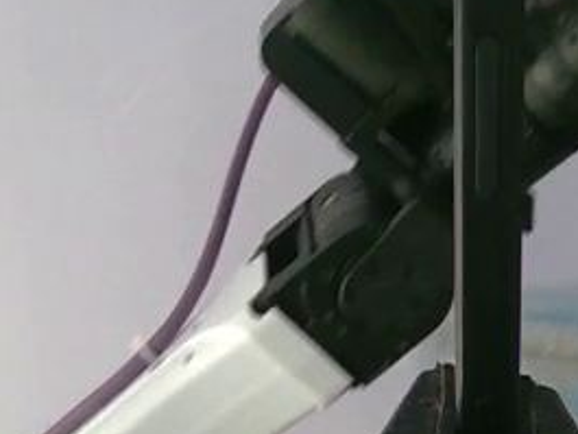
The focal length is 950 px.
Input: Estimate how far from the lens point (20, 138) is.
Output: 73 cm
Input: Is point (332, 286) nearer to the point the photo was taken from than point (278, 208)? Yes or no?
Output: Yes
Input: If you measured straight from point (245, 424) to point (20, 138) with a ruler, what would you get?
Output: 40 cm
